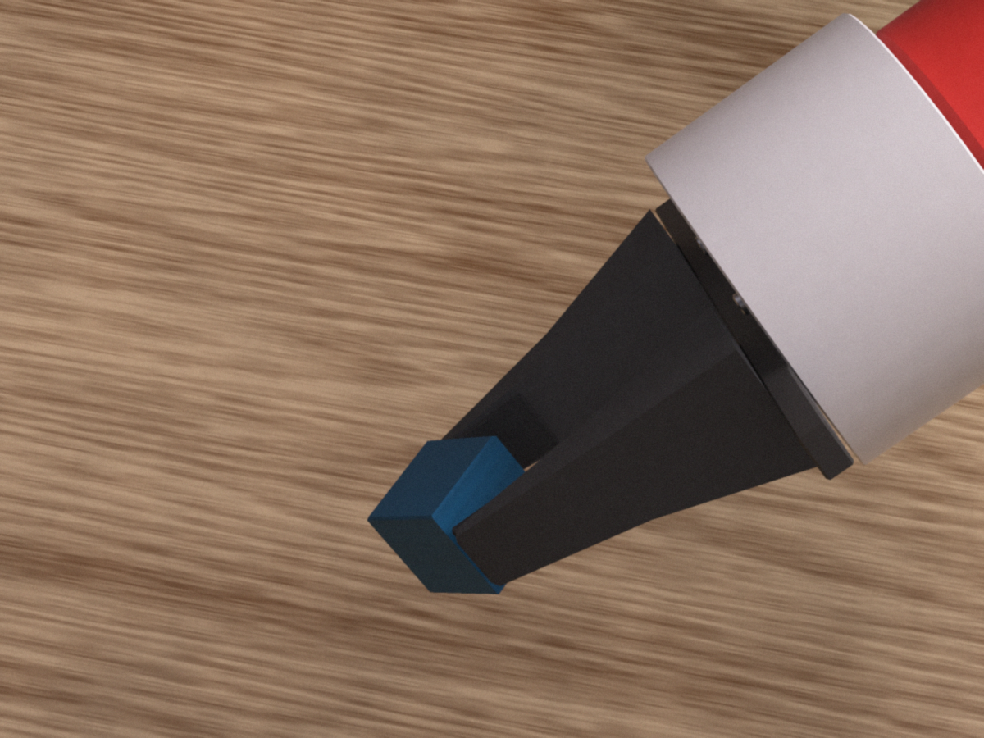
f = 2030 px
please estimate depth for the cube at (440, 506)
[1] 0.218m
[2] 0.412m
2
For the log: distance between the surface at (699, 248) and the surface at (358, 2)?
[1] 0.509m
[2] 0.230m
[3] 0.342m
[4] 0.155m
3
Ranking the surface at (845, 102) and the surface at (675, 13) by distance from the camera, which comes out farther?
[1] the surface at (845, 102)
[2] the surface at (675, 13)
2
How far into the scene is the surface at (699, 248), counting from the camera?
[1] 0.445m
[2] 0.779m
1
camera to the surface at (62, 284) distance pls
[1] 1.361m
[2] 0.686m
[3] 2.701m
2
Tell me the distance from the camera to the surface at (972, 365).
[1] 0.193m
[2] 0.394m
2
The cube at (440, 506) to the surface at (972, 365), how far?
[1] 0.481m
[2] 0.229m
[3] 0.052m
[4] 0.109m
4
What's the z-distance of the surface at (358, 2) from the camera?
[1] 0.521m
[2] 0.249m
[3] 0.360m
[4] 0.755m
4
